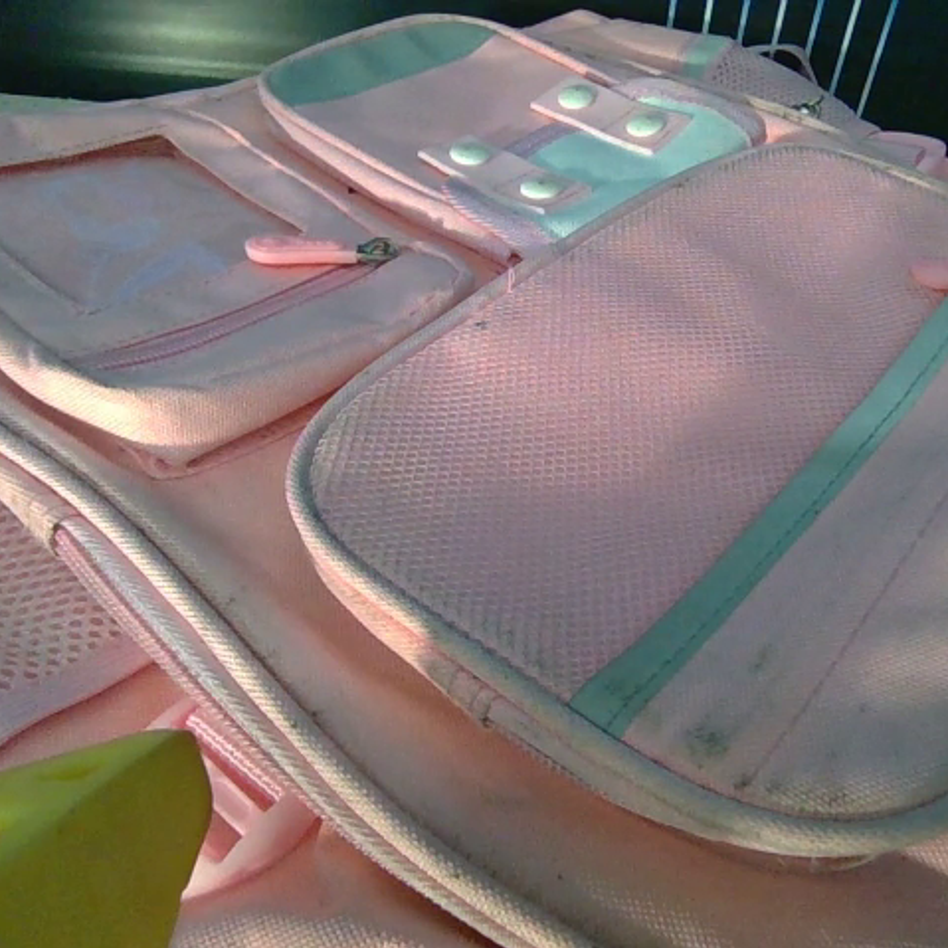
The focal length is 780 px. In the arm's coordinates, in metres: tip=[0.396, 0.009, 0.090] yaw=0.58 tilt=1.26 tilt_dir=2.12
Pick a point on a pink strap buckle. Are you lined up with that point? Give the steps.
Pink strap buckle: at (262, 820)
Going straight down, the gripper lands at: (568, 876)
Error right in the image ≈ -0.051 m
Error up in the image ≈ 0.011 m
Image right, in the arm's axes = (cos(yaw), sin(yaw)) = (cos(0.58), sin(0.58)) = (0.836, 0.548)
Image up, in the arm's axes = (-sin(yaw), cos(yaw)) = (-0.548, 0.836)
Move = error right × image right + error up × image up = -0.051 × (0.836, 0.548) + 0.011 × (-0.548, 0.836) = (-0.049, -0.019) m
Goal = tip + move = (0.396, 0.009) + (-0.049, -0.019) = (0.347, -0.010) m
Distance to move = √((-0.049)² + (-0.019)²) = 0.053 m
Lined up (within 0.02 m)? 0.053 ≥ 0.02, so no
